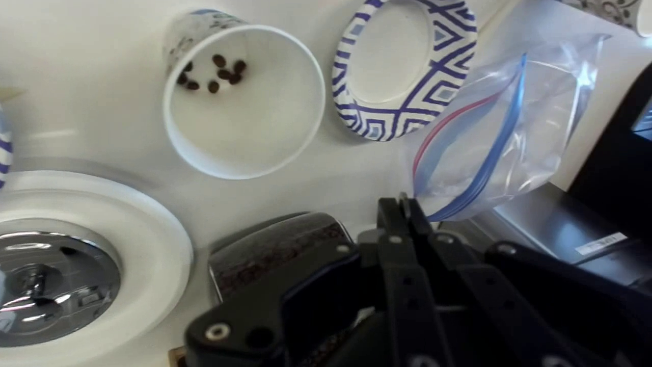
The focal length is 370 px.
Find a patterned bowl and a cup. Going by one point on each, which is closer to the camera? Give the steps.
Patterned bowl: at (381, 119), depth ≈ 37.5 cm
Cup: at (241, 129), depth ≈ 26.1 cm
Depths: 26.1 < 37.5
Closer: cup
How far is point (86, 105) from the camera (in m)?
0.267
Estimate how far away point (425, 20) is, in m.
0.351
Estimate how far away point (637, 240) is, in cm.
52.9
